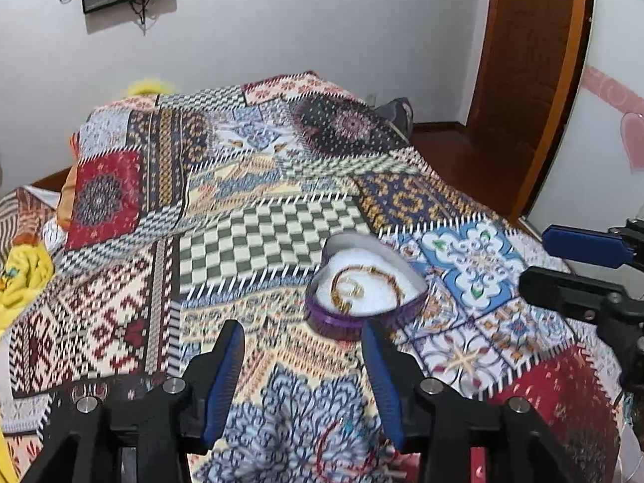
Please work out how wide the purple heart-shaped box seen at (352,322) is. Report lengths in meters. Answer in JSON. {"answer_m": 0.088}
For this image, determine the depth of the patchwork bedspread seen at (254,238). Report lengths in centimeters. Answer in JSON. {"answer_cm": 30.6}
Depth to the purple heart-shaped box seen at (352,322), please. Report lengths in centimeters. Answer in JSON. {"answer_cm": 21.4}
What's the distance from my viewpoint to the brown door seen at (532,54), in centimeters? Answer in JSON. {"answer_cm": 114.4}
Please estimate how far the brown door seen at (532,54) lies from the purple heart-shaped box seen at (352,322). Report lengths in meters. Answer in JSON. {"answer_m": 2.018}
